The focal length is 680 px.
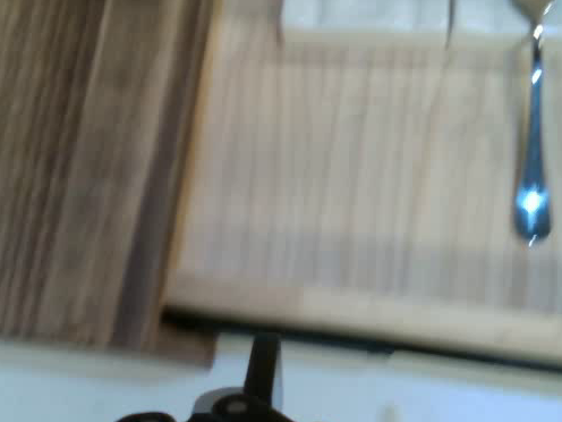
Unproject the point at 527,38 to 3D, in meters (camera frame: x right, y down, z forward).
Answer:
(0.152, -0.107, 0.424)

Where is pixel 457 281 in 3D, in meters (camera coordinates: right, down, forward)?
(0.104, 0.042, 0.401)

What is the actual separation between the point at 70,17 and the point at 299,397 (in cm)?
24.7

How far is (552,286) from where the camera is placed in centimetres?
39.6

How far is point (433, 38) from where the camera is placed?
432 mm

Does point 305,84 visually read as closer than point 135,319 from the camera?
No

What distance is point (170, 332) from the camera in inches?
12.69

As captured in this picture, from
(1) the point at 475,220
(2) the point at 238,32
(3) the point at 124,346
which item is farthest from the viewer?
(2) the point at 238,32

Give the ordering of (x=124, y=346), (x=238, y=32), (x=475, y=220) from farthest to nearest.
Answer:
(x=238, y=32) > (x=475, y=220) > (x=124, y=346)

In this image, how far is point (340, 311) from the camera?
1.009 ft

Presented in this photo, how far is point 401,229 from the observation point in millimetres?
413

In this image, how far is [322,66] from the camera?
448 millimetres

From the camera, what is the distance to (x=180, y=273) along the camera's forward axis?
0.315 m

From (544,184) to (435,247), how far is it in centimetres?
7.6

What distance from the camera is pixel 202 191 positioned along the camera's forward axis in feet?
1.428

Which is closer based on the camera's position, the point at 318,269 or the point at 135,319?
the point at 135,319

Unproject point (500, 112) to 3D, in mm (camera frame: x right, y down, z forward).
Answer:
(136, -61, 426)

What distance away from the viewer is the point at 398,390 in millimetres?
407

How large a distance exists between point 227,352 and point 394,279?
0.376 feet

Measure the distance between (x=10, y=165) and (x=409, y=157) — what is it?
228 mm

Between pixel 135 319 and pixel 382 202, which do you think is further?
pixel 382 202

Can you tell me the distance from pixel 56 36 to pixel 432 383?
11.08 inches

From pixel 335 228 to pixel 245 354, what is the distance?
98 millimetres
